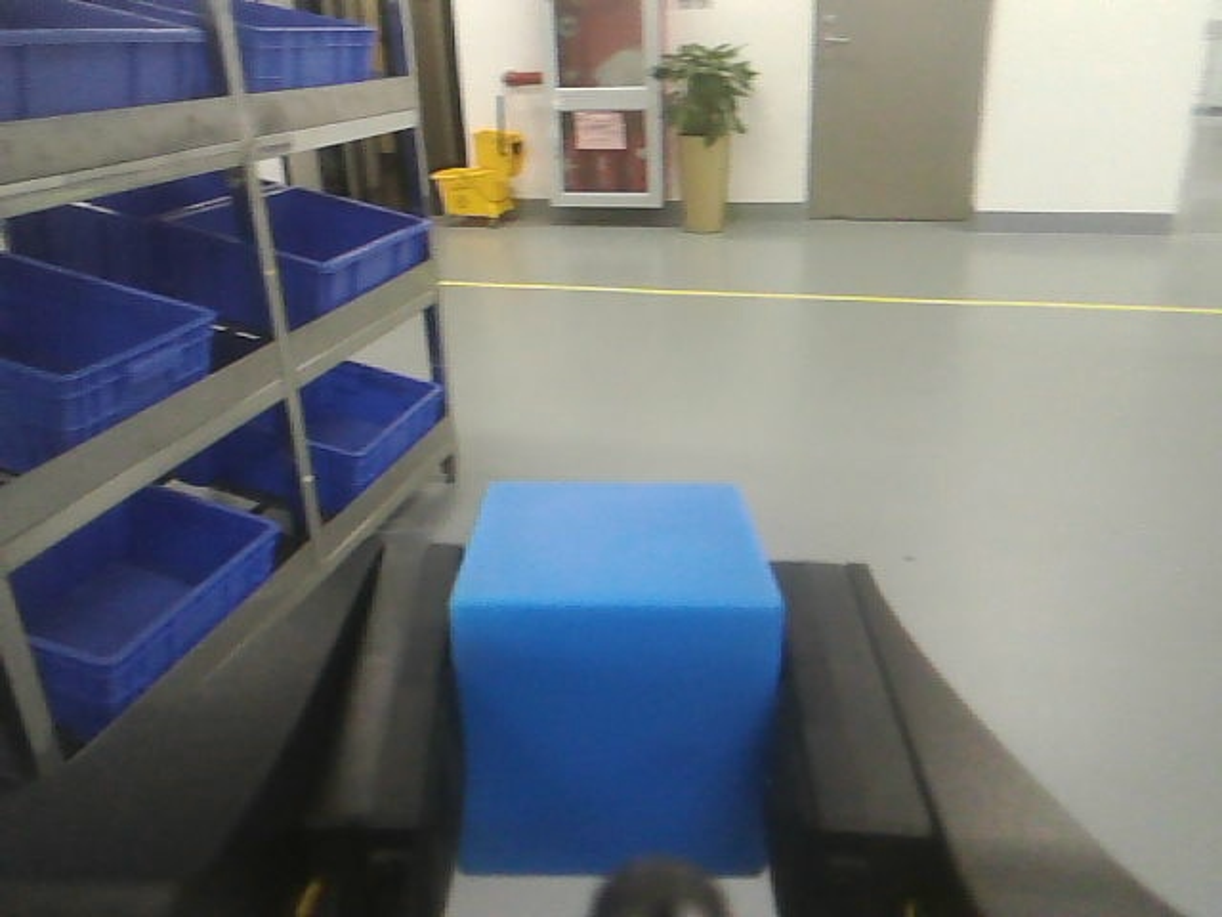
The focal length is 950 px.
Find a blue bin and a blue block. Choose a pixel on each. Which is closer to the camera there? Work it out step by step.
Blue bin: pixel (58, 329), depth ~ 141.8 cm
Blue block: pixel (617, 610), depth ~ 9.2 cm
Depths: 9.2 < 141.8
Closer: blue block
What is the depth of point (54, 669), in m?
1.293
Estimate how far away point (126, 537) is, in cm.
171.0
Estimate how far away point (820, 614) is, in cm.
9.7
